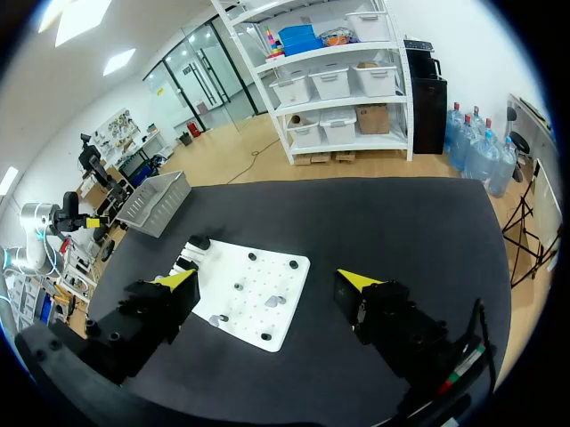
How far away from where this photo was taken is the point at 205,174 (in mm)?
2486

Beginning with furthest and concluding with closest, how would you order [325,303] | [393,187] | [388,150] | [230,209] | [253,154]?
[253,154], [388,150], [230,209], [393,187], [325,303]

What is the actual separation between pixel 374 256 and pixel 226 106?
3674mm

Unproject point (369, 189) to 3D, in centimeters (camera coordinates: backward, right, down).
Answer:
(-33.9, 18.9, -3.7)

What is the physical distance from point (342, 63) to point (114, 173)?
12.268 feet

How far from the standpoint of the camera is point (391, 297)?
0.060 m

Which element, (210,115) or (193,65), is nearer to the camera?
(193,65)

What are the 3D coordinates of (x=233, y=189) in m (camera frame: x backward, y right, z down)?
(-0.517, -0.111, -0.052)

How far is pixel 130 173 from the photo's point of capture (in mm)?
3096

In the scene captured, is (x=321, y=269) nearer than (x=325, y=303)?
No

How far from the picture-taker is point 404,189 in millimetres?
302

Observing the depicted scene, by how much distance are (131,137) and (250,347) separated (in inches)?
193.16

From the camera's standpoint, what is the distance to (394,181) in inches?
12.78

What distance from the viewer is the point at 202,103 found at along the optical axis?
3.630 metres

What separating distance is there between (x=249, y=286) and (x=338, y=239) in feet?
0.545

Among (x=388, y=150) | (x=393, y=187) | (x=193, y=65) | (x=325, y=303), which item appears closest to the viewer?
(x=325, y=303)

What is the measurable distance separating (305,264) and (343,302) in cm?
19.9

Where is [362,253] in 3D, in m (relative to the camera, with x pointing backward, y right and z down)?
(-0.262, 0.136, 0.071)

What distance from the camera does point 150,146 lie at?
3.737m

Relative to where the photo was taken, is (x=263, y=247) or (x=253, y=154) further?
(x=253, y=154)

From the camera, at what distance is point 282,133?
5.318ft

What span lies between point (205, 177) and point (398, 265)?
250.8 cm

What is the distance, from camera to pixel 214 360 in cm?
21.7
